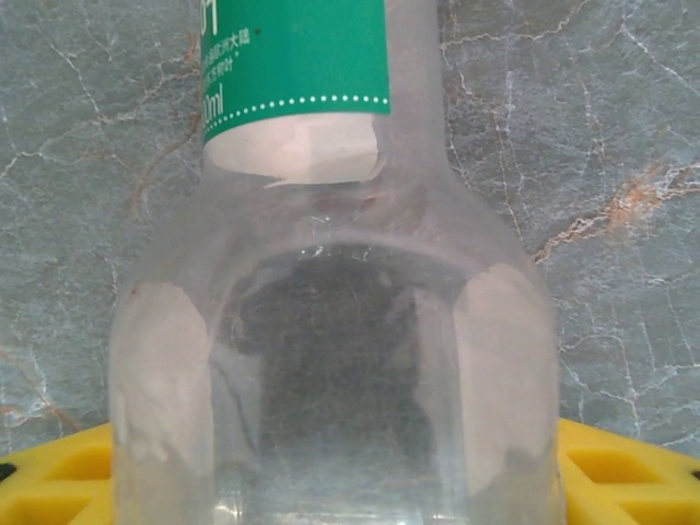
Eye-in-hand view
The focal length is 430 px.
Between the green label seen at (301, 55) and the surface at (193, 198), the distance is 3.9 cm.
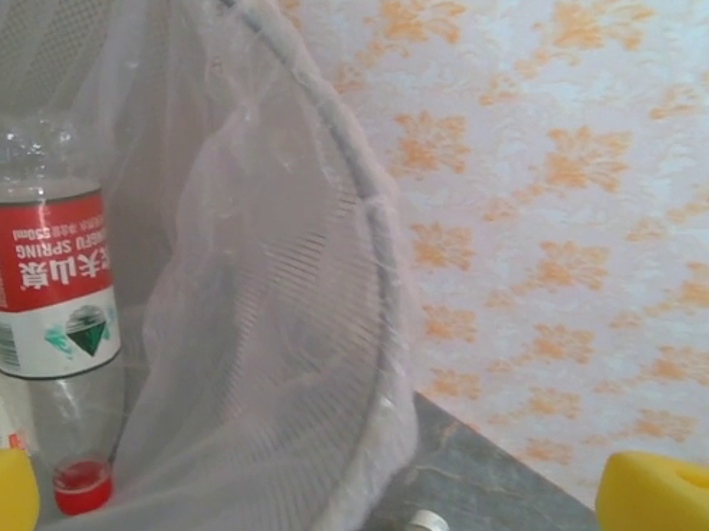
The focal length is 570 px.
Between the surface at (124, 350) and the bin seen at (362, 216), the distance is 18.3 cm.
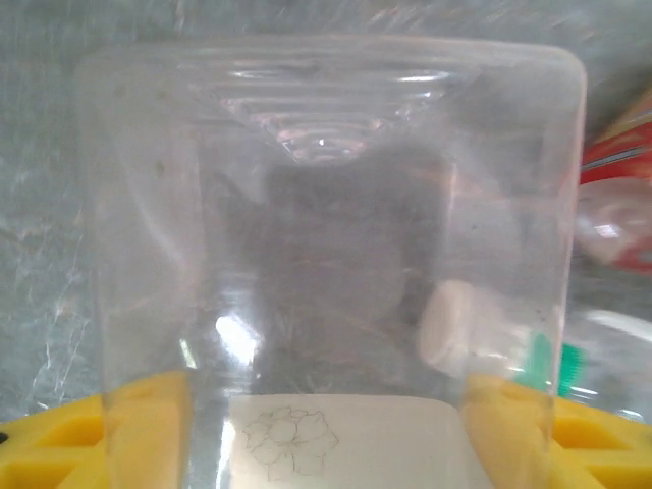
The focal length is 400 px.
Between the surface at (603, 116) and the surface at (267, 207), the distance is 20.0 cm.
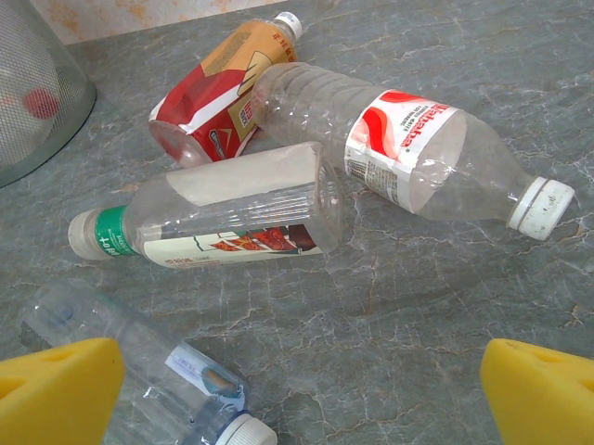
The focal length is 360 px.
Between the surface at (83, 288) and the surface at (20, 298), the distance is 11.9 cm.
